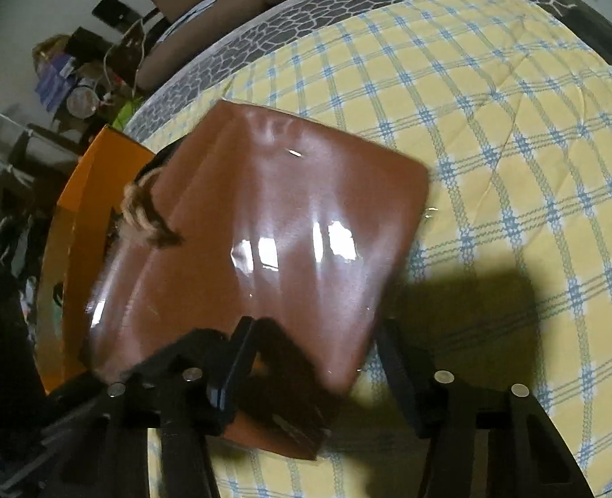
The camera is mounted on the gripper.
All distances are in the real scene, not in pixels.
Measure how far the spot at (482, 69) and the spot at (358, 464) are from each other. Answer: 27.5 cm
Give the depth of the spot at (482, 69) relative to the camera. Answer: 13.8 cm
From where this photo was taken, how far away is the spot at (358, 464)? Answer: 11.3 cm
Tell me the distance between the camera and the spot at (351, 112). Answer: 18.2 cm
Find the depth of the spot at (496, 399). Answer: 5.8 cm
